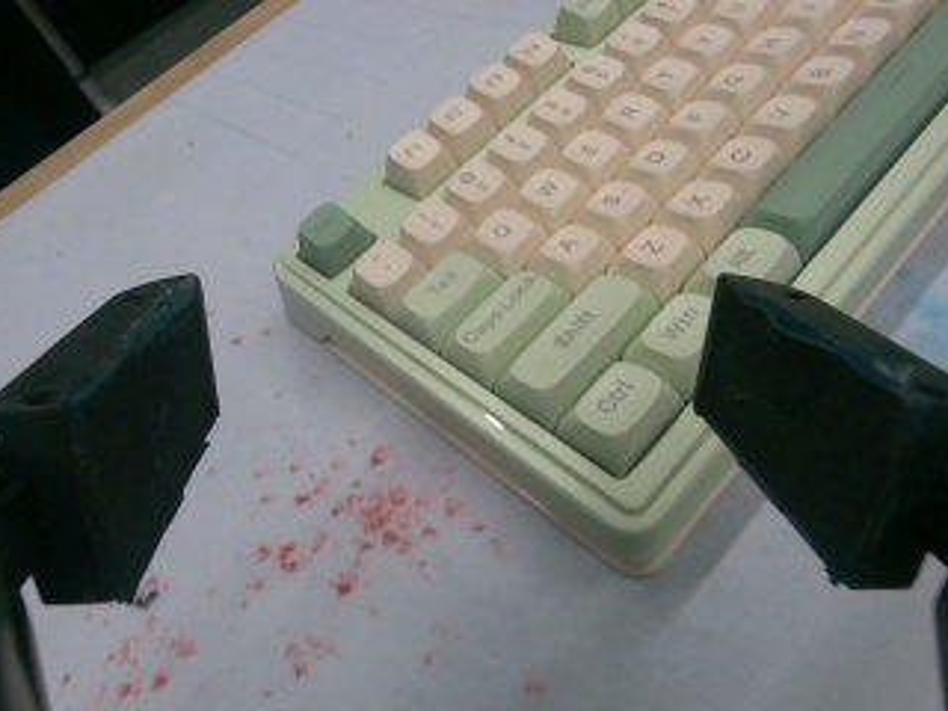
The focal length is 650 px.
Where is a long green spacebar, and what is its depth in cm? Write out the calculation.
Location: (819, 191)
Opposite edges: (863, 91), (914, 136)
Size in pixels = √((914 - 863)² + (136 - 91)²) = 68 px
True size ≈ 1.7 cm
Distance = focal length · true size / size in pixels = 650 · 1.7 / 68 = 16.2 cm
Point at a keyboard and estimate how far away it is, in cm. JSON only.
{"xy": [688, 140], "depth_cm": 17.7}
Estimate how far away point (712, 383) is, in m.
0.10
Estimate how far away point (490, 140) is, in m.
0.21
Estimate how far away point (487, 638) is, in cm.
14.4
